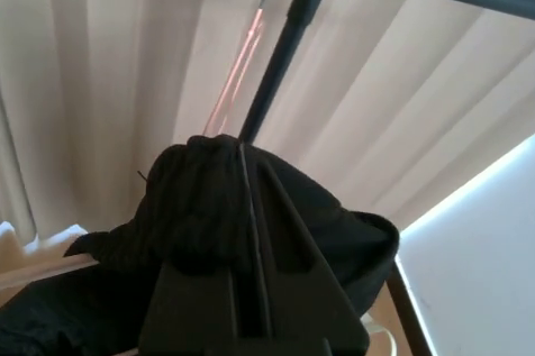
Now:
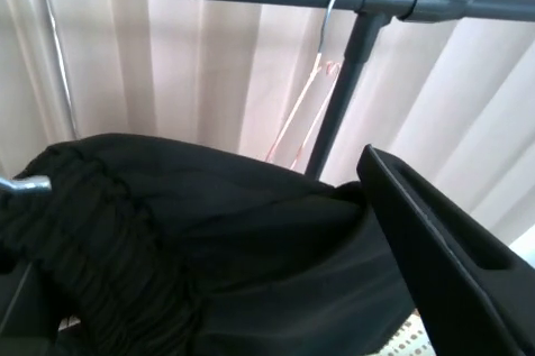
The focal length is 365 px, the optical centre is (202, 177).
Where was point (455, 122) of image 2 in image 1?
[391, 100]
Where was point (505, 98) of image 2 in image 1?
[436, 80]
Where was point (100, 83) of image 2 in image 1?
[27, 23]
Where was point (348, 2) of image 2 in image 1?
out of view
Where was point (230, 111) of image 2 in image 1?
[173, 69]
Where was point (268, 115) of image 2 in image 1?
[212, 76]
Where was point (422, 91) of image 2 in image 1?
[363, 66]
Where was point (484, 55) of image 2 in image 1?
[424, 36]
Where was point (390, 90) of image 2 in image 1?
[334, 62]
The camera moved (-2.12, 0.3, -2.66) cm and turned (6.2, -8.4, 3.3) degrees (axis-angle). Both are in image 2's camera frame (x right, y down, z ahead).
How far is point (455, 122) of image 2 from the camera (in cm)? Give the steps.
In image 1: (391, 100)
Lens distortion: small
Without the rotation = (391, 100) rotated by (-6.2, 8.4, -3.3) degrees = (456, 122)
Parallax in x = 456 − 455 = 1 px, too small to triangulate
Depth ≈ 87.3 cm
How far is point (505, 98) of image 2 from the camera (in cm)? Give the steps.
In image 1: (436, 80)
Lens distortion: too large to triangulate
Depth ≈ 80.5 cm
